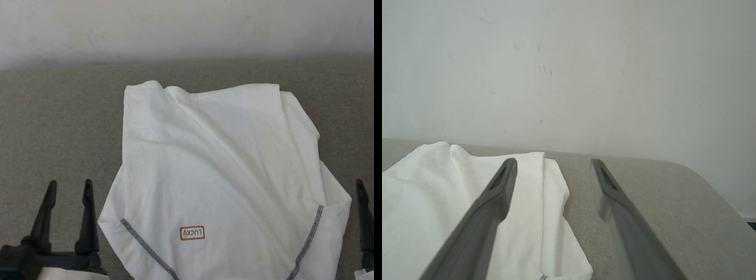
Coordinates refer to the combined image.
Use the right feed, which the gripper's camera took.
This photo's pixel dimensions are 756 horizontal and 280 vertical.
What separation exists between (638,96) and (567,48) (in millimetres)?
242

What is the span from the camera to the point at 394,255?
221 mm

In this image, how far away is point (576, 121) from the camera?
0.608 meters

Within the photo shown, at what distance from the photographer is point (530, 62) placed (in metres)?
0.531

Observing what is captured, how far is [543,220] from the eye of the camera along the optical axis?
11.46 inches

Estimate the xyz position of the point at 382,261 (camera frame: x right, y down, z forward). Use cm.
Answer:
(-23.3, 15.3, 21.3)

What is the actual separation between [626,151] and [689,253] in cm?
39.1

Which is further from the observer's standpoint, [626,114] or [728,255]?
[626,114]

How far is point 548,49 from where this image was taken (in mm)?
514

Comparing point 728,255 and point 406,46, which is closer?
point 728,255

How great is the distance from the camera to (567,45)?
508 mm

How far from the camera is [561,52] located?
0.516m

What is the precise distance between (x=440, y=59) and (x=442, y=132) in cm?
25.3

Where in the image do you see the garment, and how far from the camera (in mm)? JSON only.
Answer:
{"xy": [403, 218], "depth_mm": 266}

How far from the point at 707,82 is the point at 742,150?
274mm

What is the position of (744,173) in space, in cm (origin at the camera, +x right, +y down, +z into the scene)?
(59.0, 11.2, 67.1)

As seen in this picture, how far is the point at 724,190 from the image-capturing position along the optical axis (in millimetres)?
710
